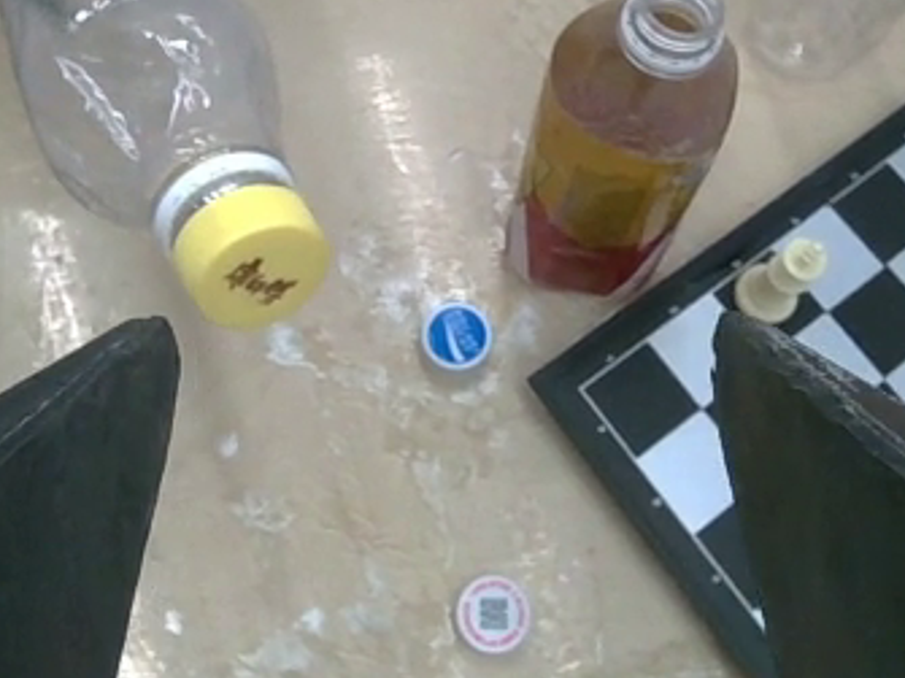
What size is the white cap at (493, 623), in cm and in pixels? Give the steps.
Real span ~ 2.9 cm
Opposite edges: (493, 576), (493, 655)
Apparent span = 655 - 576 = 79 px
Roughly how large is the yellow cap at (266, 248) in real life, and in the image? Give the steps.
Real span ~ 2.7 cm
Opposite edges: (191, 290), (313, 222)
Apparent span = sqrt((313 - 191)**2 + (290 - 222)**2) = 140 px
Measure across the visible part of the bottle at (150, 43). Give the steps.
Real span ~ 5.3 cm
Opposite edges: (21, 86), (247, 11)
Apparent span = sqrt((247 - 21)**2 + (86 - 11)**2) = 238 px
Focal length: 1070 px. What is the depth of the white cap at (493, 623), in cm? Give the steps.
Depth = focal length * real span / apparent span = 1070 * 2.9 / 79 = 39.3 cm
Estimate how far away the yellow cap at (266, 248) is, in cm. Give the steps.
Depth = focal length * real span / apparent span = 1070 * 2.7 / 140 = 20.6 cm
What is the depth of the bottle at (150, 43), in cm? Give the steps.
Depth = focal length * real span / apparent span = 1070 * 5.3 / 238 = 23.8 cm
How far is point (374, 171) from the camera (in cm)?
48.4
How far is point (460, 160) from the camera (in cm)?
48.8
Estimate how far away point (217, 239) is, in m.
0.204
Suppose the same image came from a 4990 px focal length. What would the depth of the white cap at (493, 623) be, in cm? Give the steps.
Depth = focal length * real span / apparent span = 4990 * 2.9 / 79 = 183.2 cm
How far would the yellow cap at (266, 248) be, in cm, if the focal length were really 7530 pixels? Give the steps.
Depth = focal length * real span / apparent span = 7530 * 2.7 / 140 = 145.2 cm
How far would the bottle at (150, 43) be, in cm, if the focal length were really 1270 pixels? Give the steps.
Depth = focal length * real span / apparent span = 1270 * 5.3 / 238 = 28.3 cm
